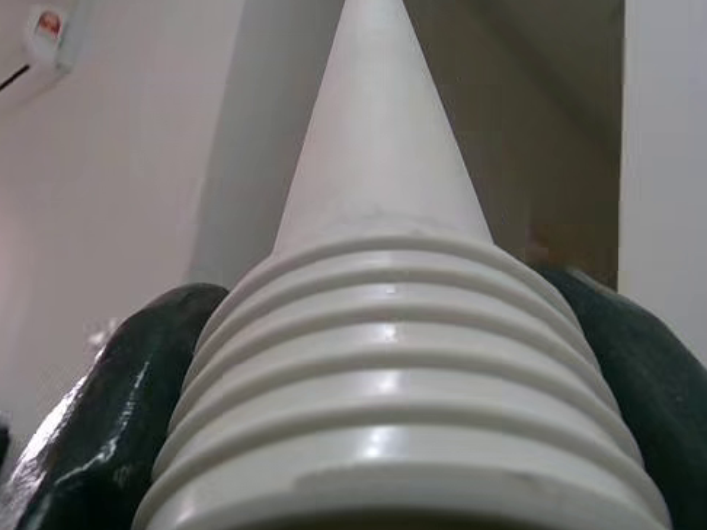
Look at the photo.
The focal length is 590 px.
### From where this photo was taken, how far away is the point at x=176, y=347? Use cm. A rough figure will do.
roughly 7 centimetres

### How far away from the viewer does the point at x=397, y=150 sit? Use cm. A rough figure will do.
roughly 8 centimetres

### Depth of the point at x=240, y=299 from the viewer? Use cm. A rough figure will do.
roughly 7 centimetres

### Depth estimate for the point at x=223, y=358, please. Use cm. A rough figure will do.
roughly 6 centimetres

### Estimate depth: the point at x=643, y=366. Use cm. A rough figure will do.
roughly 7 centimetres

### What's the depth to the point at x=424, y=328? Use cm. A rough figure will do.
roughly 6 centimetres

